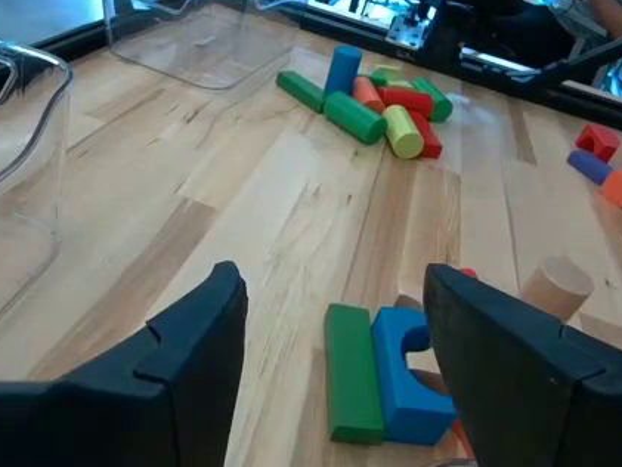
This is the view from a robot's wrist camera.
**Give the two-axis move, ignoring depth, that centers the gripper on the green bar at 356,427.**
Right by 0.020m, then down by 0.117m

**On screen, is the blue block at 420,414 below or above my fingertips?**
Below

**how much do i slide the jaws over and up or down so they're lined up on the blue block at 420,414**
Right by 0.049m, then down by 0.110m

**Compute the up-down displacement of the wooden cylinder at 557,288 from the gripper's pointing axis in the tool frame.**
Down by 0.077m

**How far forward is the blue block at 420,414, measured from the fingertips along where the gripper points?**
~0.077m

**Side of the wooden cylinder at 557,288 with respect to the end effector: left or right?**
Right

